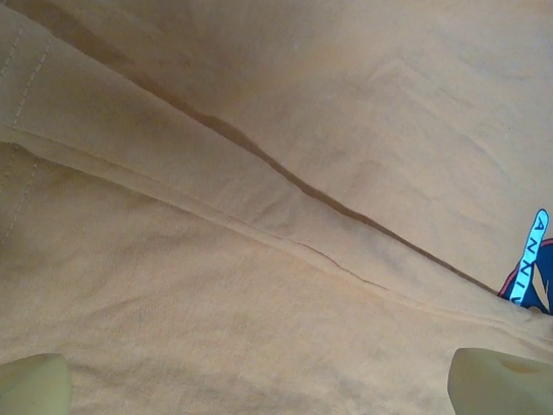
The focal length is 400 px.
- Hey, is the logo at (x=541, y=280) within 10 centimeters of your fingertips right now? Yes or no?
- No
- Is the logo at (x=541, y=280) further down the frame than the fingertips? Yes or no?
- No
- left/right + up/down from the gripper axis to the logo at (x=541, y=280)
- Right by 21.1 centimeters and down by 9.1 centimeters
